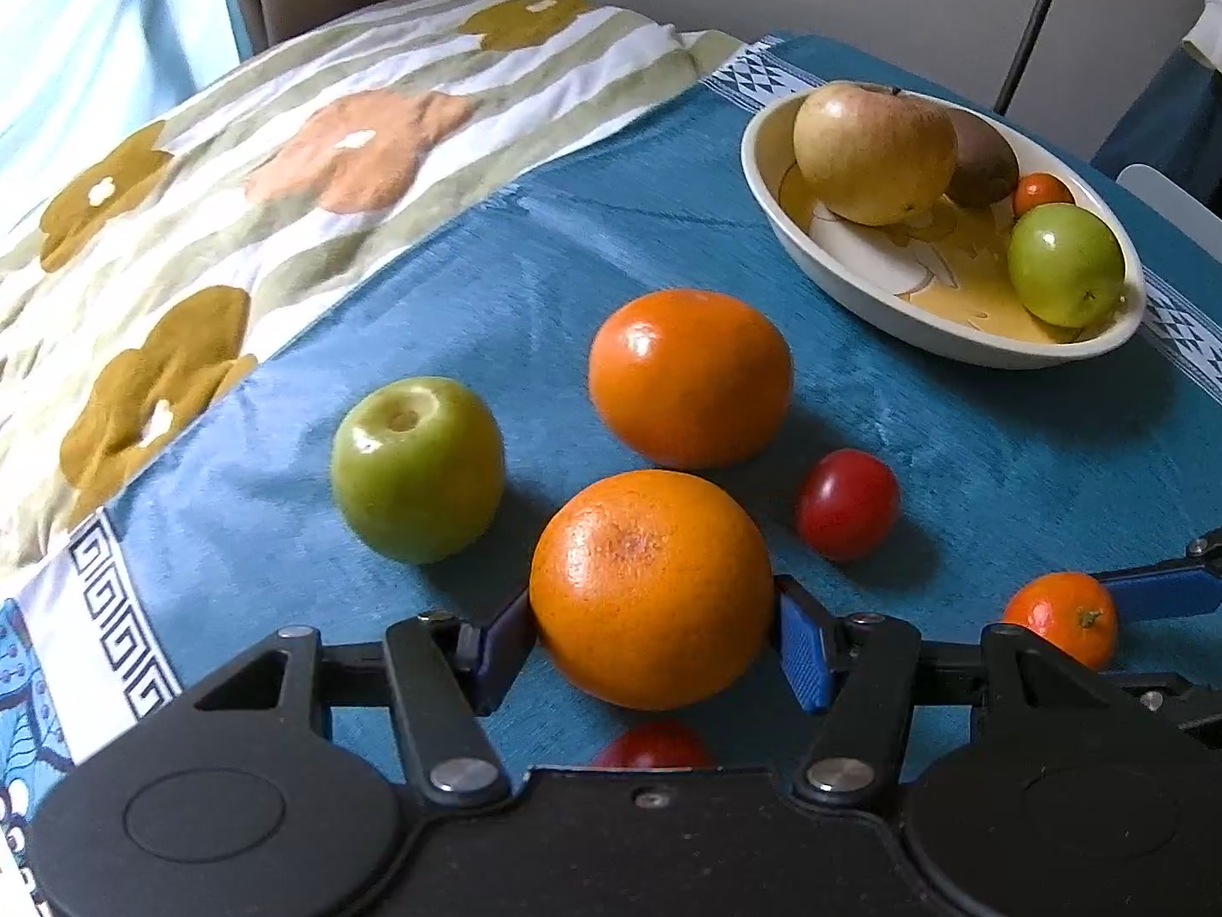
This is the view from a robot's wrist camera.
Operator: In the camera's image, would moving the green apple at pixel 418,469 straight to the left head it toward the large orange at pixel 652,577?
Robot: no
Operator: Would turning the camera left reduce the error in centring the green apple?
Robot: yes
Operator: Should the operator aim the camera further left or right to push the blue cloth at pixel 1083,465 out of the frame sooner?
Robot: left
